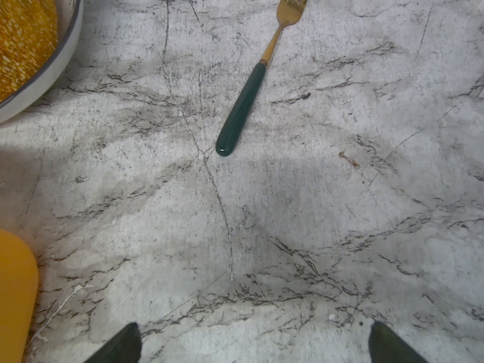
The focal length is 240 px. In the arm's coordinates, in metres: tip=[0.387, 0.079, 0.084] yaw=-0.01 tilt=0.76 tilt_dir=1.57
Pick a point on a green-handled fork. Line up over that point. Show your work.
Green-handled fork: pixel (248, 98)
Going straight down, the gripper lands at: (258, 315)
Gap right in the picture ≈ -0.010 m
Gap up in the picture ≈ 0.156 m
Picture right, in the arm's axes = (cos(yaw), sin(yaw)) = (cos(-0.01), sin(-0.01)) = (1.000, -0.010)
Picture up, in the arm's axes = (-sin(yaw), cos(yaw)) = (0.010, 1.000)
Move = gap right · picture right + gap up · picture up = -0.010 · (1.000, -0.010) + 0.156 · (0.010, 1.000) = (-0.008, 0.156) m
Target = tip + move = (0.387, 0.079) + (-0.008, 0.156) = (0.379, 0.235) m
Length of the move = √((-0.008)² + 0.156²) = 0.156 m
Already lined up (within 0.02 m)? 0.156 ≥ 0.02, so no
